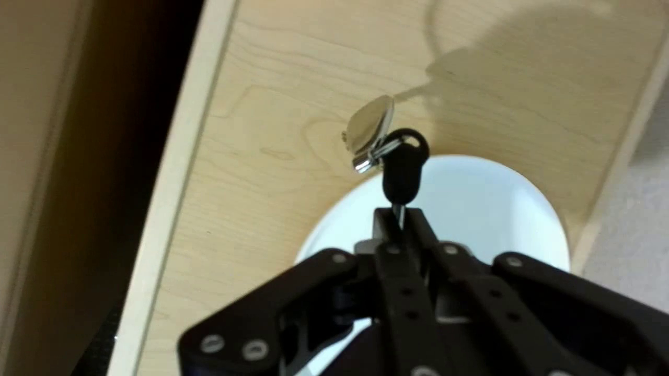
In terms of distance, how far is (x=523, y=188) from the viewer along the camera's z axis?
1.008 ft

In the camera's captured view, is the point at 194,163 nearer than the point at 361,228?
Yes

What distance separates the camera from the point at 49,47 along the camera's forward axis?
267 millimetres

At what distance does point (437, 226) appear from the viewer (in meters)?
0.312

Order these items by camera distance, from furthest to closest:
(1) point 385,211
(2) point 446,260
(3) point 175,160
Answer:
(3) point 175,160 > (1) point 385,211 > (2) point 446,260

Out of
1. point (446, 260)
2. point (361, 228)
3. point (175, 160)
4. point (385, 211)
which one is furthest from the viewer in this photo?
point (361, 228)

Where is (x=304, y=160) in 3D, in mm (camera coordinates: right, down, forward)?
(-23, -22, 285)

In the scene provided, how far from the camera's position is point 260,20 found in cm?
26.0

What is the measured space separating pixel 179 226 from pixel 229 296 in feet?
0.218

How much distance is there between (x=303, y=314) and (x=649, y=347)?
8.2 cm

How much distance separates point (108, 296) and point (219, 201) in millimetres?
597

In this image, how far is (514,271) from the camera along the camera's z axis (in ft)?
0.381

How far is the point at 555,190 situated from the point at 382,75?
0.594 ft

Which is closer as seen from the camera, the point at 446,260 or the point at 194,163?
the point at 446,260

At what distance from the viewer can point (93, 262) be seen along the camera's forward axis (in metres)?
0.510

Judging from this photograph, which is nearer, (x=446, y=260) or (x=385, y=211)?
(x=446, y=260)

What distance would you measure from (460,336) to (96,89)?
358 millimetres

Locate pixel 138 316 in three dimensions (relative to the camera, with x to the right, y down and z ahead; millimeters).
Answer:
(-142, 92, 278)

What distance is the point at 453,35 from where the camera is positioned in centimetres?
28.9

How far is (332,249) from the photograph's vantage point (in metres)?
0.122

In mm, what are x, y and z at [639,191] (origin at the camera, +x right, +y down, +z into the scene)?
(282, 2, 356)

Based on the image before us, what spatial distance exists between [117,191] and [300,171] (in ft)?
1.199

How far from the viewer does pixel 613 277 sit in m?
0.371
